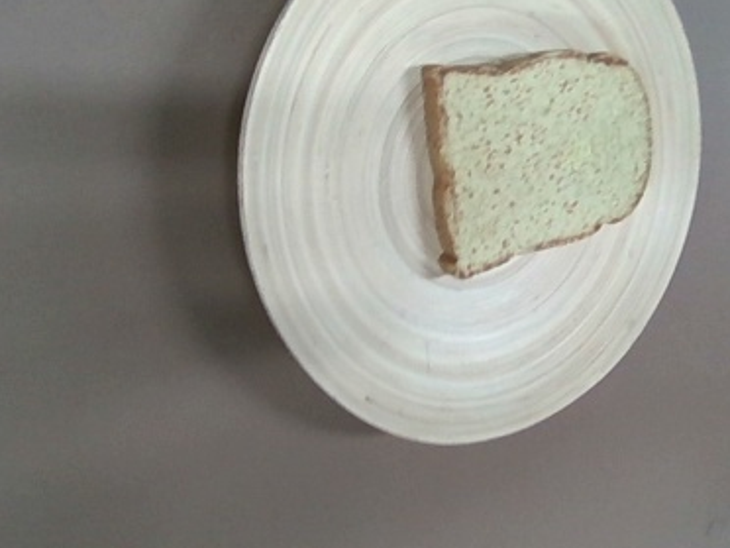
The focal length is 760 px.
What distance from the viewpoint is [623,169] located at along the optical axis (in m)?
0.454

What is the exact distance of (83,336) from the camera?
373 millimetres

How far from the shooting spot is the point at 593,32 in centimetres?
44.2

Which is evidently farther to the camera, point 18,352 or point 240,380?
point 240,380

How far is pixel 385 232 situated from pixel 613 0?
0.620 ft

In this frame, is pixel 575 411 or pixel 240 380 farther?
pixel 575 411

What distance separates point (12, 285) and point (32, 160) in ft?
0.186

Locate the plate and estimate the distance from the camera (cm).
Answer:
(367,293), 41.5 cm

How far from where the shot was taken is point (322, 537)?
460mm

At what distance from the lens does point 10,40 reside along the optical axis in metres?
0.336

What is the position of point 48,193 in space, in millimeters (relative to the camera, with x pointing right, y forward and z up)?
(-141, 354, 35)

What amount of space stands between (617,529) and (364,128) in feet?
1.299

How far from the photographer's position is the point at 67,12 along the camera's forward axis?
1.126ft

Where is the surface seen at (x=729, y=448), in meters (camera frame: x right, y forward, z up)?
(0.321, 0.637, -0.154)

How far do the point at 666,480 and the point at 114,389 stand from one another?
448 mm

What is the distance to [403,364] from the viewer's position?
1.399 ft

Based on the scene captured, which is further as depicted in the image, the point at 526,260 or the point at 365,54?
the point at 526,260

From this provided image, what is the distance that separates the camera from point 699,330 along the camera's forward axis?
58.4 centimetres
